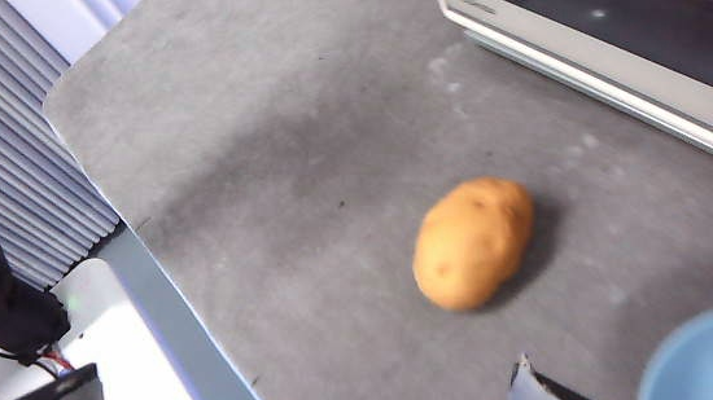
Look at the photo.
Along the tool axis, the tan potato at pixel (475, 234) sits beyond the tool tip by 229 mm.
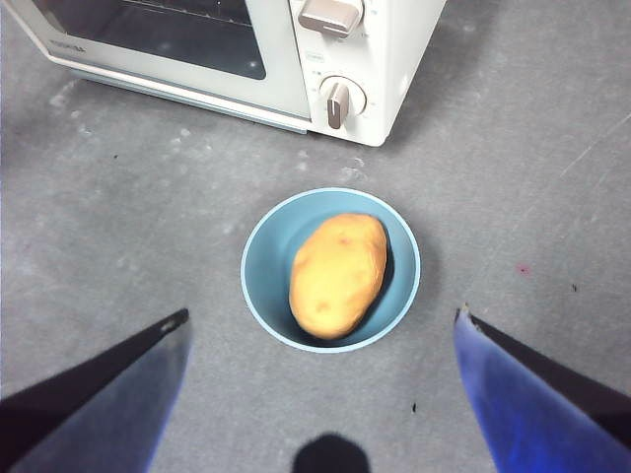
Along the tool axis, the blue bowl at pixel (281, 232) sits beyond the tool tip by 201 mm.
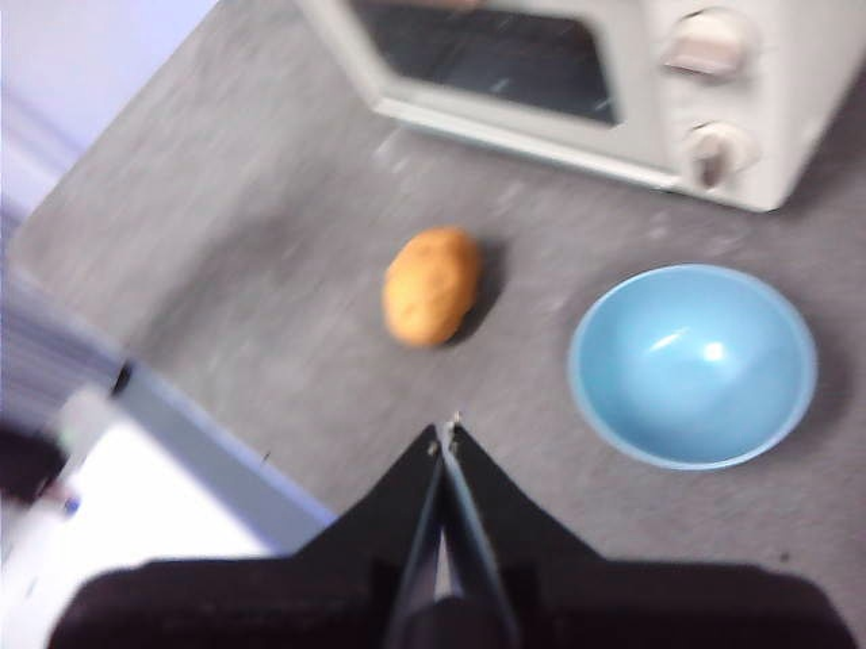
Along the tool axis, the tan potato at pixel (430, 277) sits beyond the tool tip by 295 mm.
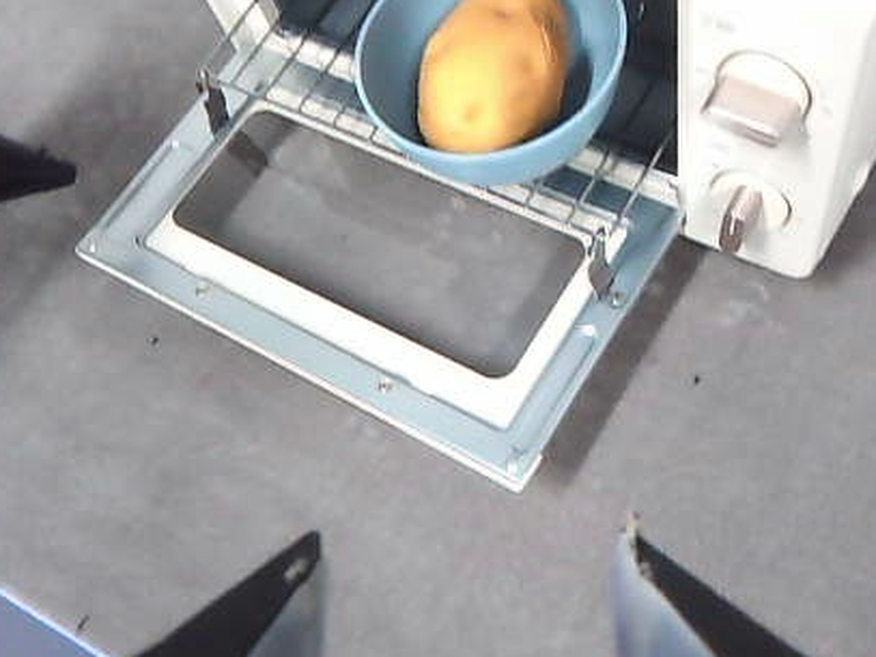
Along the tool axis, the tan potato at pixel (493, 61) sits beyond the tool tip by 317 mm.
